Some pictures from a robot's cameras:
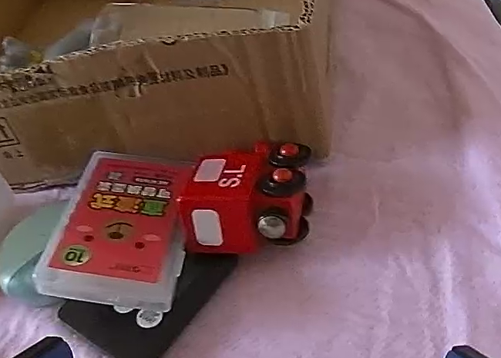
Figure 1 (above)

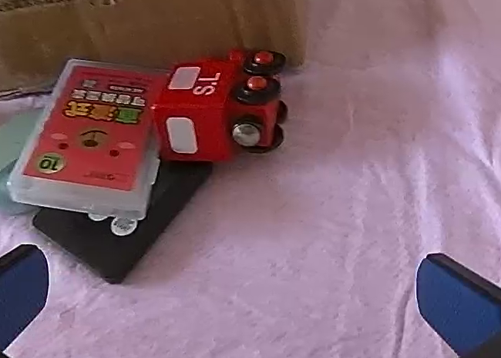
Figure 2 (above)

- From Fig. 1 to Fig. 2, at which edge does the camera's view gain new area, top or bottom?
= bottom
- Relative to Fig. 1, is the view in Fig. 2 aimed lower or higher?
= lower
